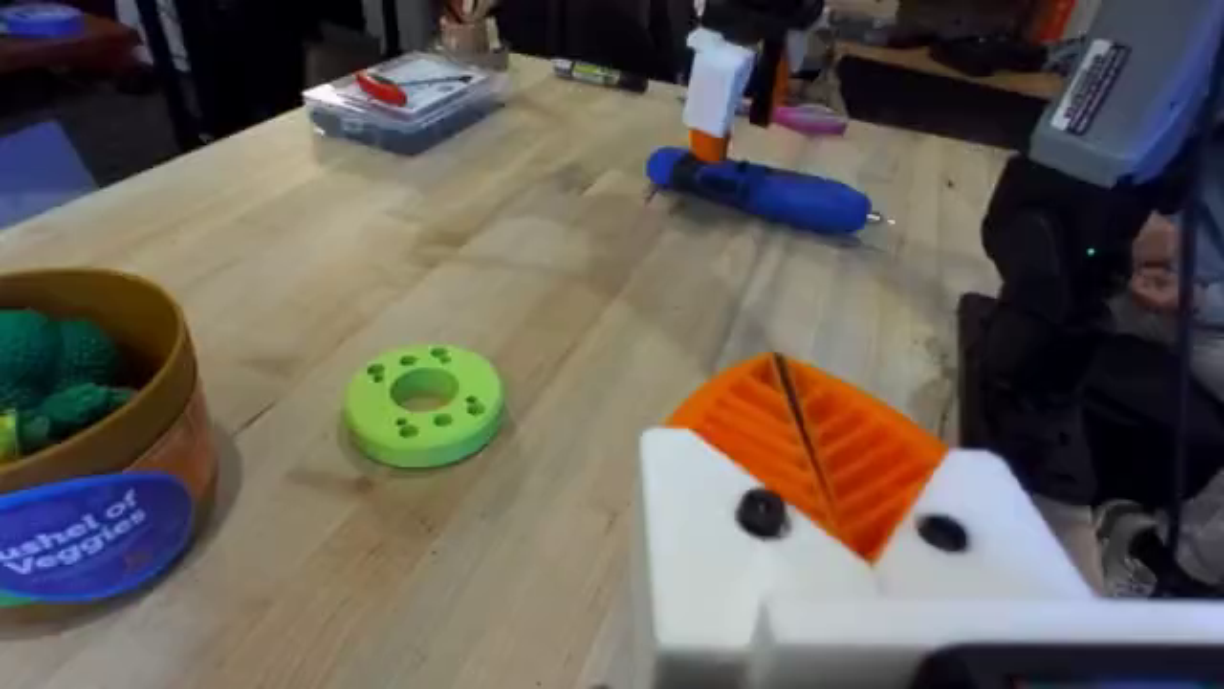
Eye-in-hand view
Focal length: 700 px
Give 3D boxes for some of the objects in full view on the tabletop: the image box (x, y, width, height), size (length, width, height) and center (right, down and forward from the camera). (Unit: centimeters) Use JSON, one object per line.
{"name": "green ring", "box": [344, 344, 159, 125], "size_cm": [8.3, 8.2, 2.1], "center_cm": [-10.5, 3.7, 39.4]}

